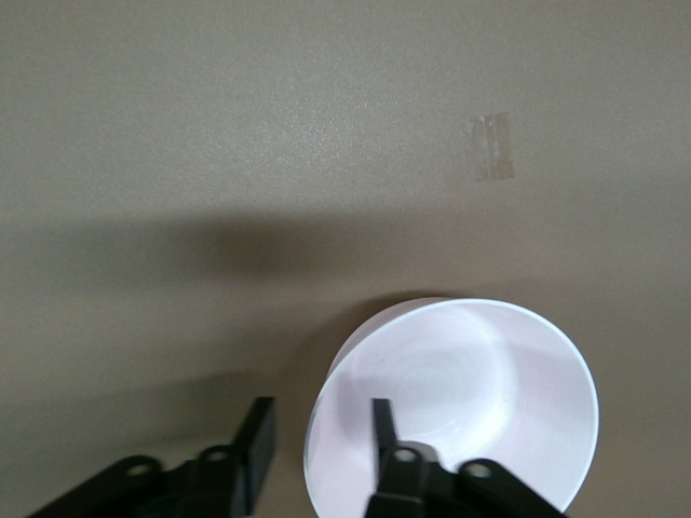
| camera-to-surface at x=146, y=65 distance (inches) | 6 |
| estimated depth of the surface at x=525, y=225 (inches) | 8 |
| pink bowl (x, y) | x=464, y=400 |
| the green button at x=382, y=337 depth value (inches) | No green button visible |
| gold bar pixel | Not found |
